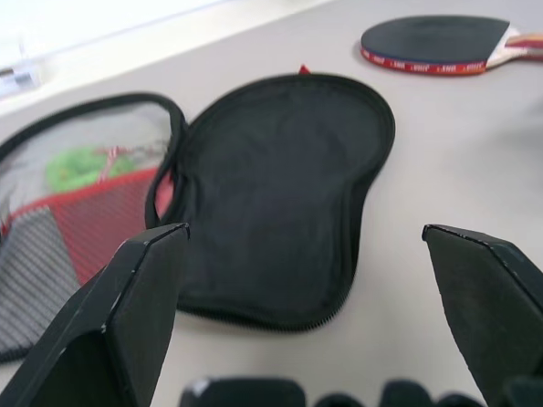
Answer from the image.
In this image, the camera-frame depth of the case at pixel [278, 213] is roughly 22.4 cm.
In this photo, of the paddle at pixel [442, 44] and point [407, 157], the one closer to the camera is point [407, 157].
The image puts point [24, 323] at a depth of 19.1 cm.
